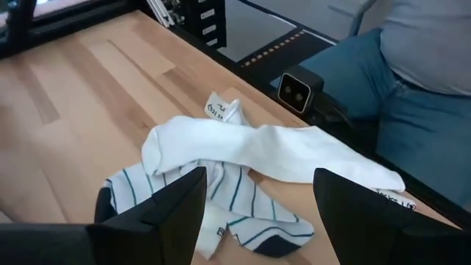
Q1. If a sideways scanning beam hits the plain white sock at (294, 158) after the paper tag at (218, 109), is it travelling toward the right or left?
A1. Right.

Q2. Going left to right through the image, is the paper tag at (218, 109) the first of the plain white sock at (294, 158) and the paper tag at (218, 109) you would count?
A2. Yes.

